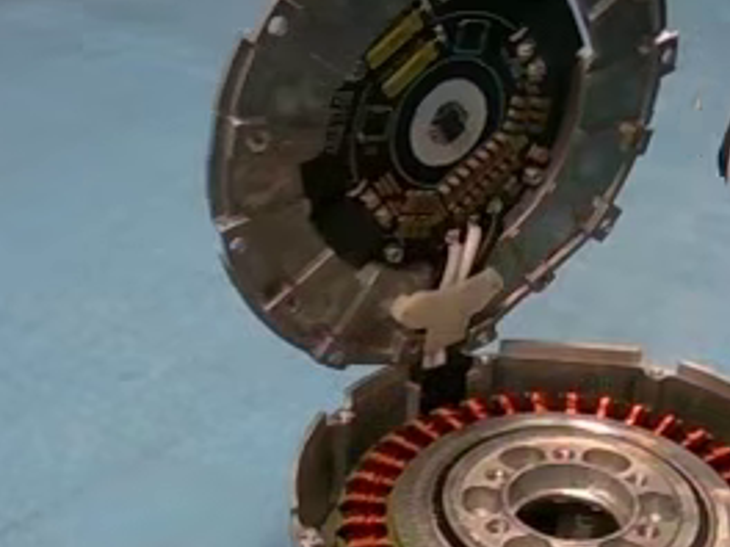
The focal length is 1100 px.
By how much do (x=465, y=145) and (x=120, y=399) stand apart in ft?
0.34

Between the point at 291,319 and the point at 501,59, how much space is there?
0.177ft

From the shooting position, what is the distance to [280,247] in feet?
0.56

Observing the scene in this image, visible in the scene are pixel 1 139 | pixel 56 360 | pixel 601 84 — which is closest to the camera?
pixel 601 84

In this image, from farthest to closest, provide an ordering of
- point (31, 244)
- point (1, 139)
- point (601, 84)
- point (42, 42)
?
point (42, 42), point (1, 139), point (31, 244), point (601, 84)

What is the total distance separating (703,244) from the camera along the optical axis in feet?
1.00

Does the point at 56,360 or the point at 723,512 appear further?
the point at 56,360

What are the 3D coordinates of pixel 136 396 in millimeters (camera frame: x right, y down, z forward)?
(-50, 28, 243)

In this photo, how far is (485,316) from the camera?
7.93 inches

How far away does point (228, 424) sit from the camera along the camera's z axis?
0.23m

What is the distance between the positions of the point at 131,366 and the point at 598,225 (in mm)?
114

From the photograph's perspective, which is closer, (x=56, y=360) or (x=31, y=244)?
(x=56, y=360)

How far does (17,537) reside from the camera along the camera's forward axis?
0.20 metres

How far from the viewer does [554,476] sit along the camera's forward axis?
0.584 feet

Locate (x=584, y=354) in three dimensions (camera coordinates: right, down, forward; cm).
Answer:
(4.1, 1.5, 20.1)

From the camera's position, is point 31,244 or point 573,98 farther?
point 31,244

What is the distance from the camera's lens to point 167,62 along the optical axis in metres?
0.45

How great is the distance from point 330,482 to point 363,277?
0.114ft

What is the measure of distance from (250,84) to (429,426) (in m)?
0.07

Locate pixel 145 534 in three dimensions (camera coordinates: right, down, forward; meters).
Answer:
(-0.041, 0.049, 0.204)

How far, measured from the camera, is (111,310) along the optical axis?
0.909ft

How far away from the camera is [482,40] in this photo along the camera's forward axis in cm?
17.7

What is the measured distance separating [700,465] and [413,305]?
5.6cm
